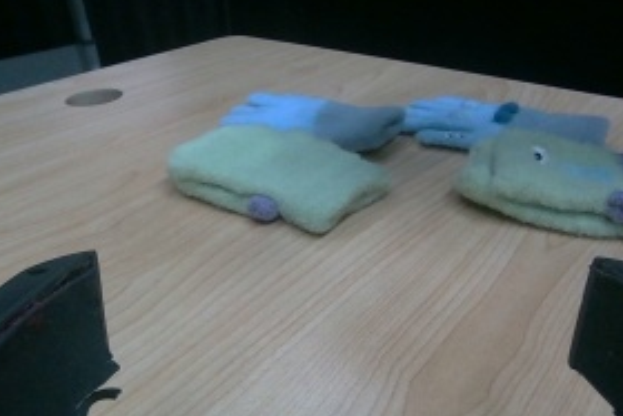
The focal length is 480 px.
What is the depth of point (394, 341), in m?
0.177
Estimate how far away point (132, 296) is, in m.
0.203
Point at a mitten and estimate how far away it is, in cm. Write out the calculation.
Position in the image: (263, 172)
Edges: (173, 153), (377, 197)
Apparent size = sqrt((377 - 173)^2 + (197 - 153)^2) = 209 px
Real size: about 11.4 cm
Distance from the camera = focal length * real size / apparent size = 480 * 11.4 / 209 = 26.2 cm
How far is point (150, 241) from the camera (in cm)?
23.6
